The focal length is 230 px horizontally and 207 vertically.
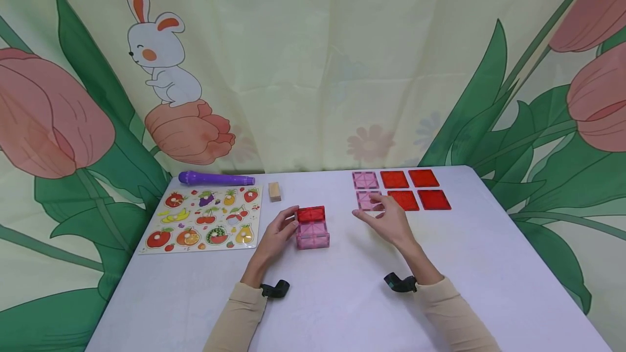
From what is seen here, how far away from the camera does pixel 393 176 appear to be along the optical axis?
0.746 meters

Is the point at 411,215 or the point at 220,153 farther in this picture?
the point at 220,153

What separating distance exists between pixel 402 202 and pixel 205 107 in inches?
24.32

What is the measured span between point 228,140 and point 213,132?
0.049 metres

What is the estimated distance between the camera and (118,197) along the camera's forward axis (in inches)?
23.15

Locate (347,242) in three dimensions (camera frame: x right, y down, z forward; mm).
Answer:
(97, 190, 589)

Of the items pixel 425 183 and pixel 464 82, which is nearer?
pixel 464 82

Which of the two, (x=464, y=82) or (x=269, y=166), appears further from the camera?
(x=269, y=166)

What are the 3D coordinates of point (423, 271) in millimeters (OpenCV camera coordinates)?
(208, 192, 417)

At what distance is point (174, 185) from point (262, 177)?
28.8 centimetres

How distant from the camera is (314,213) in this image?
0.602m

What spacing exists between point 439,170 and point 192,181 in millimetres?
792

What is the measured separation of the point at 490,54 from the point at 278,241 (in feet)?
2.148

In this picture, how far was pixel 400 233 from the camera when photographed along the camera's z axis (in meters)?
0.451

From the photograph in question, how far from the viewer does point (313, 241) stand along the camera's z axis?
1.826 feet

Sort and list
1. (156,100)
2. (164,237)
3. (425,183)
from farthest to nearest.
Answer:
1. (425,183)
2. (164,237)
3. (156,100)

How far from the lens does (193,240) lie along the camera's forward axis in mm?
597

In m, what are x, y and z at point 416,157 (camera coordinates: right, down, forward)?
(0.356, -0.068, 0.763)

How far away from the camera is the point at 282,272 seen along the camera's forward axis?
0.539 meters

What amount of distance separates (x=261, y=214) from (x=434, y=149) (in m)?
0.585

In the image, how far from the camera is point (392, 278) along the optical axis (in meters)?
0.465

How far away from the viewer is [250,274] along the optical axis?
18.68 inches

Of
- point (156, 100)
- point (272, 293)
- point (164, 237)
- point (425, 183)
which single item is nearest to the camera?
point (272, 293)
